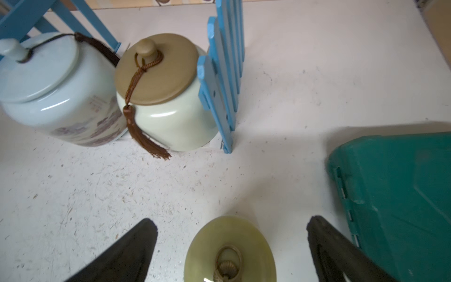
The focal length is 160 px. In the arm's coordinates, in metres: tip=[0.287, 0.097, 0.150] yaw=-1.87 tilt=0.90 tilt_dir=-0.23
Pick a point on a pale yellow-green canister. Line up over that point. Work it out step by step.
Pale yellow-green canister: pixel (229, 249)
Going straight down, the gripper lands at: (235, 224)
Offset right in the picture ≈ -0.005 m
Offset up in the picture ≈ -0.017 m
Picture right, in the arm's axes = (cos(yaw), sin(yaw)) = (cos(-1.87), sin(-1.87)) = (-0.295, -0.956)
Picture up, in the arm's axes = (-sin(yaw), cos(yaw)) = (0.956, -0.295)
Move = offset right × picture right + offset up × picture up = -0.005 × (-0.295, -0.956) + (-0.017) × (0.956, -0.295) = (-0.015, 0.010) m
New position = tip + move = (0.287, 0.097) + (-0.015, 0.010) = (0.272, 0.107) m
Length of the move = √((-0.015)² + 0.010²) = 0.018 m
Already lined up (within 0.02 m)? 0.018 < 0.02, so yes
